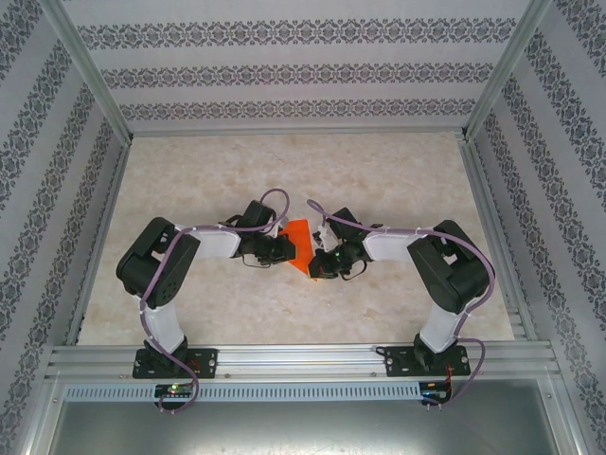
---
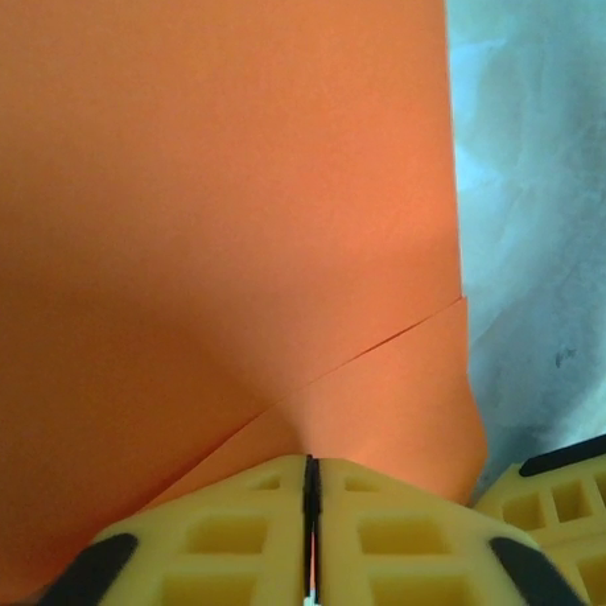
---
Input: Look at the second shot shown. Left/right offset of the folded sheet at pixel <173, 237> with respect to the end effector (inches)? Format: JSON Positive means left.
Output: {"left_in": 0.7}
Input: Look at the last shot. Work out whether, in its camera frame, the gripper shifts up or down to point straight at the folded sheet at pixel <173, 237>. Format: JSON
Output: {"estimate": "up"}
